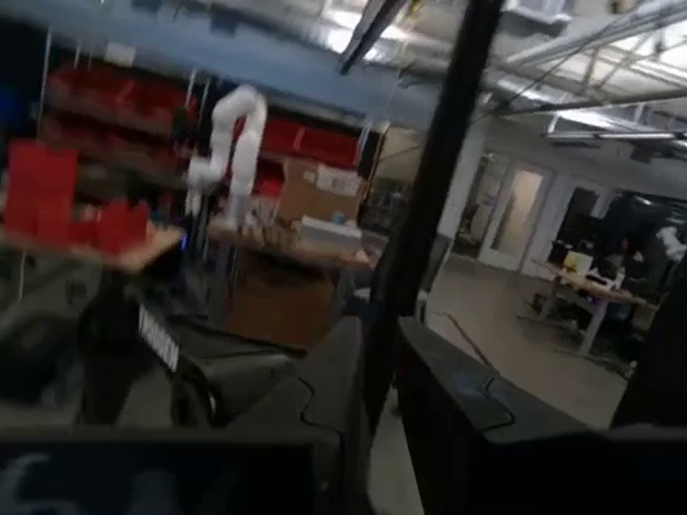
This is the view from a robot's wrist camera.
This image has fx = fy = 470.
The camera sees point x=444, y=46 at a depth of 492 centimeters.
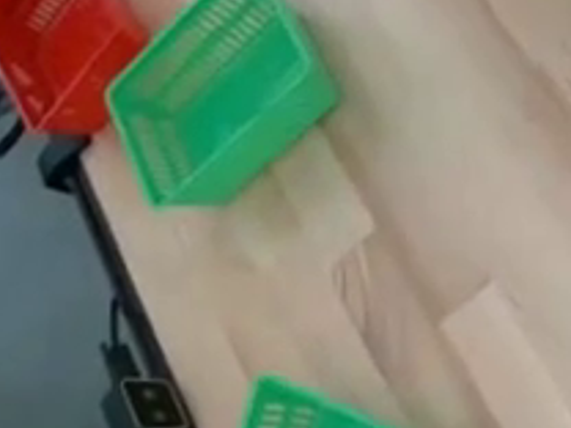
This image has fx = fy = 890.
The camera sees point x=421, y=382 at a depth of 53 centimeters.
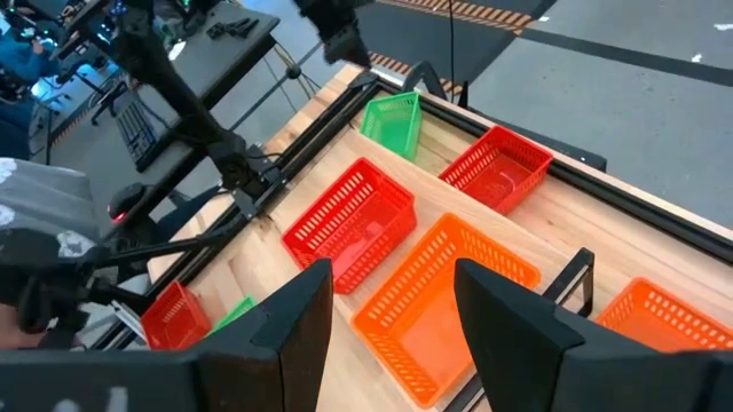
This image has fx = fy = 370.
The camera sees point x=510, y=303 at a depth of 8 centimeters.
